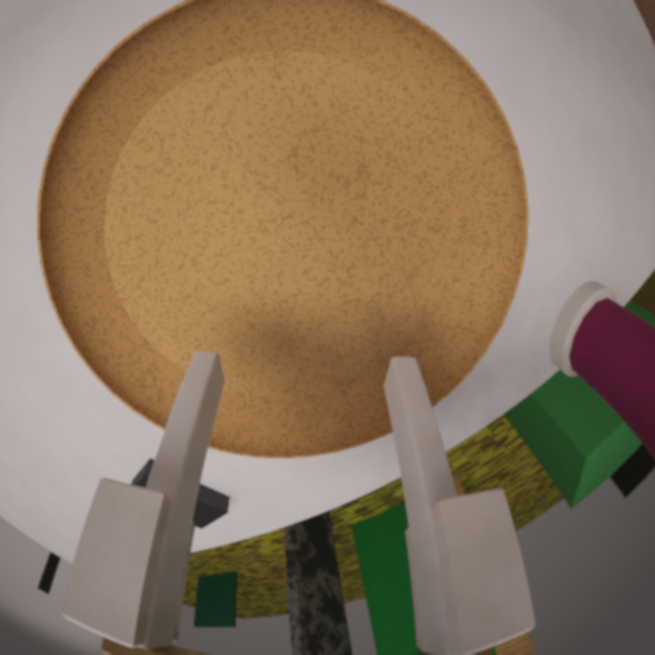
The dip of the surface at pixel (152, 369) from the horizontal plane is 39 degrees.
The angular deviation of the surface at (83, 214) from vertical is 51 degrees.
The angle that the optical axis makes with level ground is 62 degrees.
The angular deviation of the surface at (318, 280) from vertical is 90 degrees.
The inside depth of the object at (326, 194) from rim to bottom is 2.8 centimetres.
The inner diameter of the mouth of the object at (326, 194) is 25.3 centimetres.
